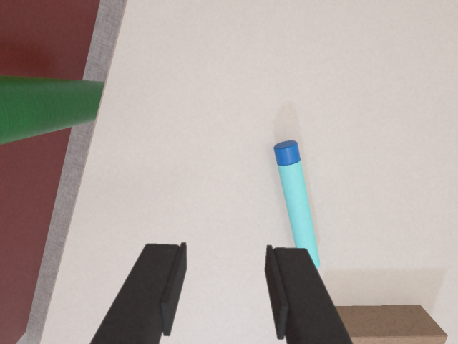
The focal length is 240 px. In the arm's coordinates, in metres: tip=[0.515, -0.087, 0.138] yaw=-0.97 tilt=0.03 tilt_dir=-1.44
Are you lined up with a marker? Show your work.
Marker: at (296, 197)
Going straight down, the gripper lands at: (225, 164)
Gap right in the image ≈ 0.056 m
Gap up in the image ≈ -0.020 m
Image right, in the arm's axes = (cos(yaw), sin(yaw)) = (cos(-0.97), sin(-0.97)) = (0.565, -0.825)
Image up, in the arm's axes = (-sin(yaw), cos(yaw)) = (0.825, 0.565)
Move = gap right × image right + gap up × image up = 0.056 × (0.565, -0.825) + (-0.020) × (0.825, 0.565) = (0.015, -0.057) m
New position = tip + move = (0.515, -0.087) + (0.015, -0.057) = (0.530, -0.144) m
Distance to move = √(0.015² + (-0.057)²) = 0.059 m
Lined up (within 0.02 m)? 0.059 ≥ 0.02, so no
